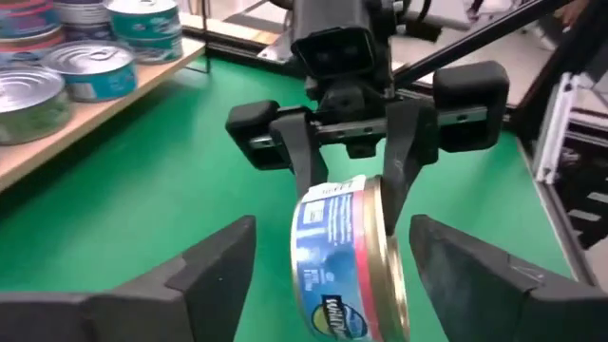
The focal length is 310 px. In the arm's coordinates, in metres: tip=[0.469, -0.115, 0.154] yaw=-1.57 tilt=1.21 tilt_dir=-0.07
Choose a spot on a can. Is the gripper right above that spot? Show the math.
Can: at (347, 261)
Where the gripper would land: (317, 277)
Error right in the image ≈ 0.011 m
Error up in the image ≈ 0.002 m
Image right, in the arm's axes = (cos(yaw), sin(yaw)) = (cos(-1.57), sin(-1.57)) = (0.001, -1.000)
Image up, in the arm's axes = (-sin(yaw), cos(yaw)) = (1.000, 0.001)
Move = error right * image right + error up * image up = 0.011 * (0.001, -1.000) + 0.002 * (1.000, 0.001) = (0.002, -0.011) m
Target = tip + move = (0.469, -0.115) + (0.002, -0.011) = (0.471, -0.126) m
Distance to move = sqrt(0.002^2 + (-0.011)^2) = 0.011 m
Lined up (within 0.02 m)? 0.011 < 0.02, so yes
